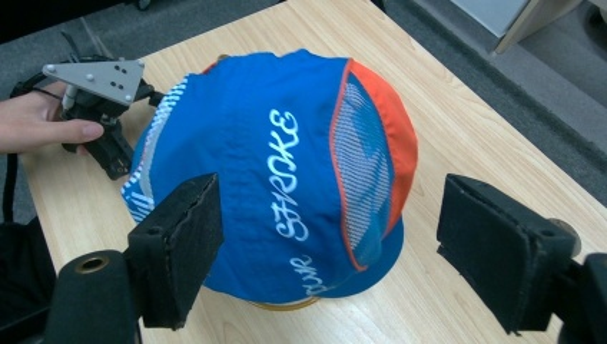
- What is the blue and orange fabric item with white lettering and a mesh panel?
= Cap
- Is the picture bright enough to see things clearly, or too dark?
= Bright enough
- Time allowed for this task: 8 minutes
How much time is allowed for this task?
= The time allowed for this task is 8 minutes.
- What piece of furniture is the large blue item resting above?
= A wooden table
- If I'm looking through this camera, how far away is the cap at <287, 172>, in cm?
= 13.3
